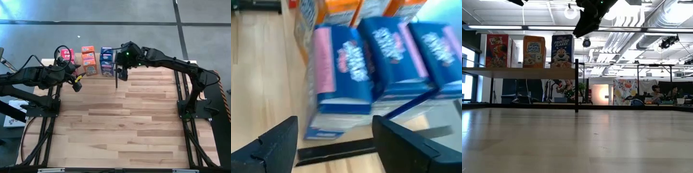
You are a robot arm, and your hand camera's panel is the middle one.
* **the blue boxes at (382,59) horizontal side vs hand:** right
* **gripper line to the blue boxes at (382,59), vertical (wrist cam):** up: 3.2 centimeters
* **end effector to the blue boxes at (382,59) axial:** 4.0 centimeters
